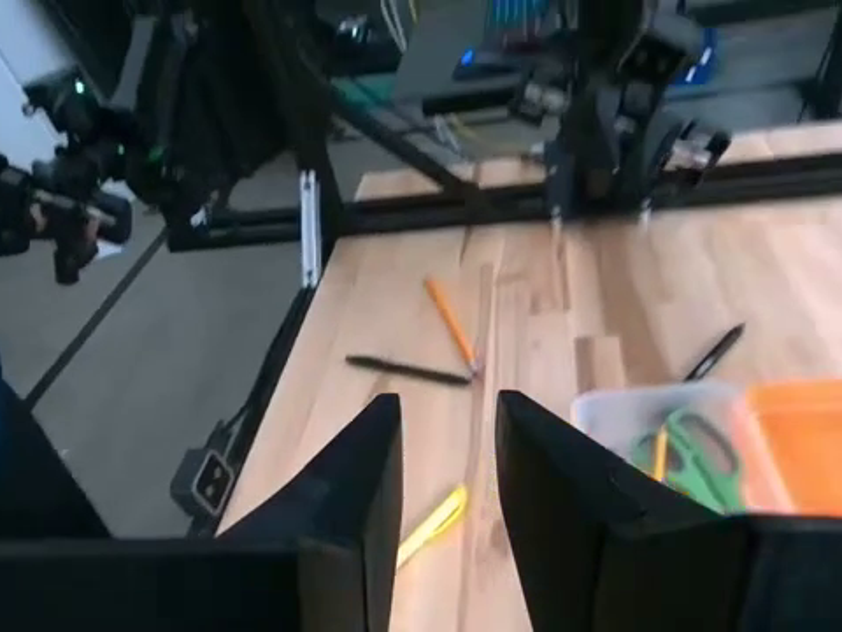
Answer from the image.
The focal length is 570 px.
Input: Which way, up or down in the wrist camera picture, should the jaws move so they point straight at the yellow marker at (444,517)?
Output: down
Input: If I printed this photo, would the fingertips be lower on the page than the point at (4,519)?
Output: no
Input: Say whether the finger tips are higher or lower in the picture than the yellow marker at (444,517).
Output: higher
